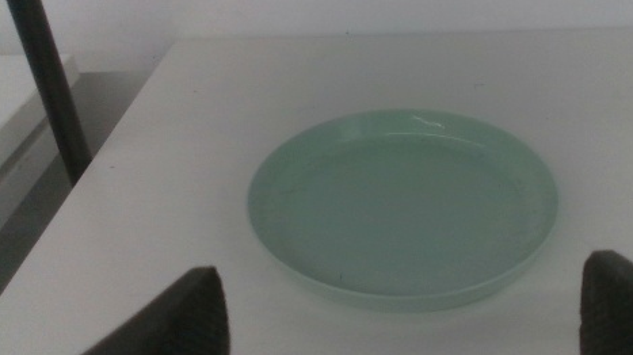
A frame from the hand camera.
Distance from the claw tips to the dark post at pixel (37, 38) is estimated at 369 mm.
